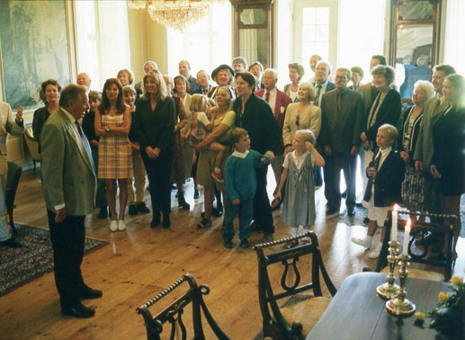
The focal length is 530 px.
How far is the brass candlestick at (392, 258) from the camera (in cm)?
236.3
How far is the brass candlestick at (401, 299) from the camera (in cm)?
224.4
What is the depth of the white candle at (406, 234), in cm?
216.4
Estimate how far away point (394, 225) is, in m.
2.268
